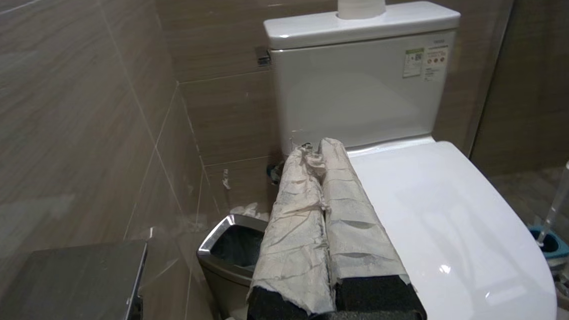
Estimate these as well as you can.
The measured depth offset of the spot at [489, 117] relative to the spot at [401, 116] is 29 centimetres.
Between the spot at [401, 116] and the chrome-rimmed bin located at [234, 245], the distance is 57 centimetres.
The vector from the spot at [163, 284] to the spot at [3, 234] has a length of 38 centimetres.
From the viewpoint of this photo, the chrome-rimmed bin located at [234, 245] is 90 centimetres away.
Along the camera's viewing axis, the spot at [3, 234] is 27 centimetres out.
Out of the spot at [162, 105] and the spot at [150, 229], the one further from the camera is the spot at [162, 105].
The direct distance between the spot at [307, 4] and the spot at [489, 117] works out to 74 centimetres.
